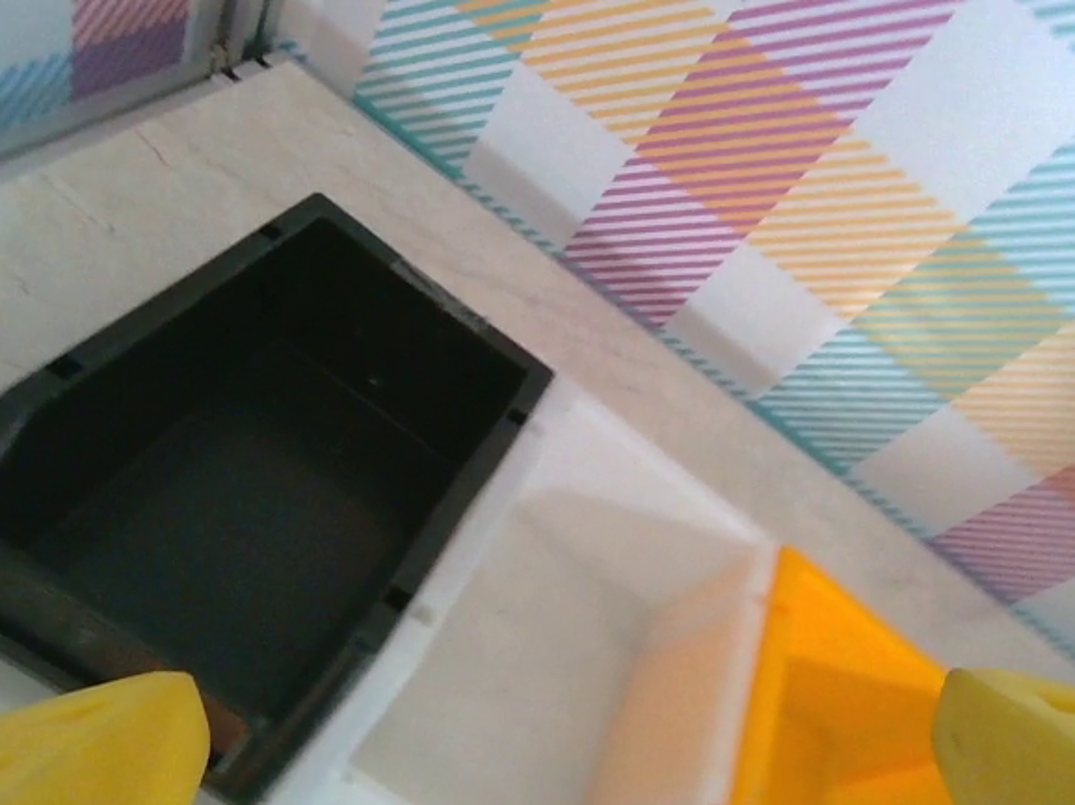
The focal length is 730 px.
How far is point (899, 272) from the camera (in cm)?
43.7
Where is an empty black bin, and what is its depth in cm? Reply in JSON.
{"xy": [410, 283], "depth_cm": 29.0}
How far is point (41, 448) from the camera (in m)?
0.21
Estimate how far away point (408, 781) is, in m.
0.26
